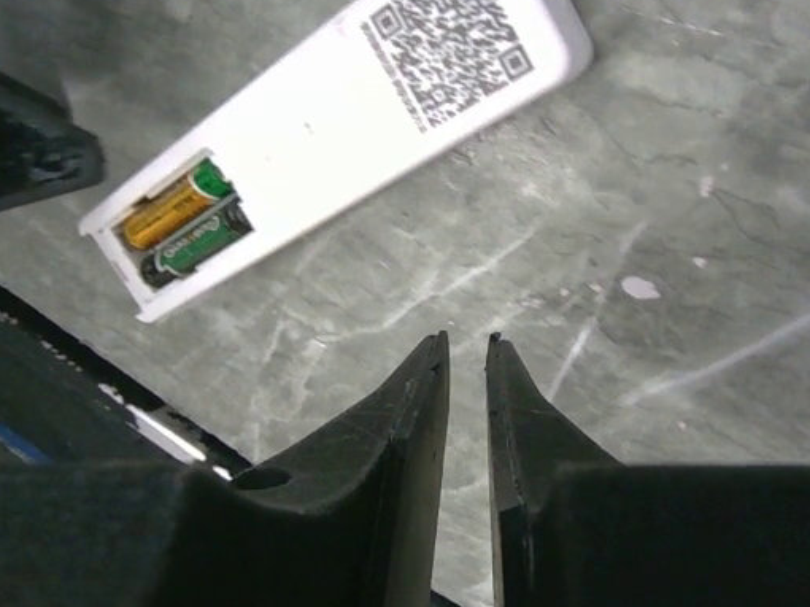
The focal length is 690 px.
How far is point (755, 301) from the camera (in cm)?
15.3
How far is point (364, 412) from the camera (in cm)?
9.9
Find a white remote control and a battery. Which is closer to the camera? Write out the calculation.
White remote control: at (458, 38), depth ≈ 13.2 cm
Battery: at (191, 196), depth ≈ 17.4 cm
Depths: 13.2 < 17.4
Answer: white remote control
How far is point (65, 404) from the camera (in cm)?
26.3
